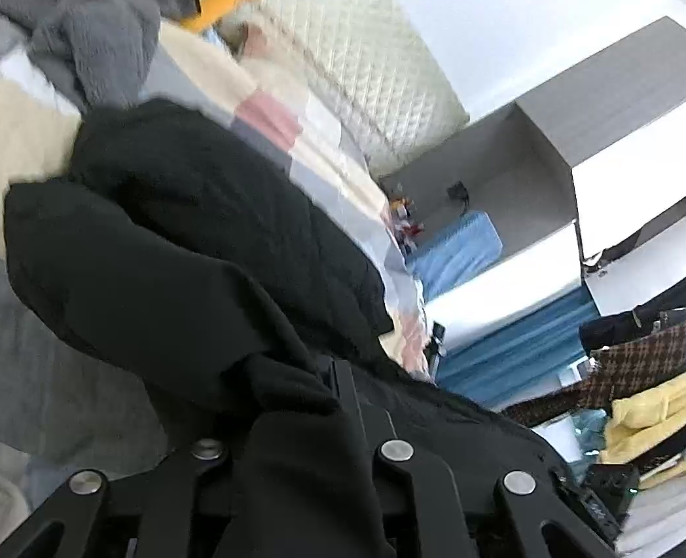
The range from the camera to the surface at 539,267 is 1.8 meters.
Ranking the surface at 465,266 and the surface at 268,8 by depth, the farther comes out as the surface at 465,266.
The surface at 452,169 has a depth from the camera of 1.8 meters.
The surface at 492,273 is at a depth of 1.8 meters.
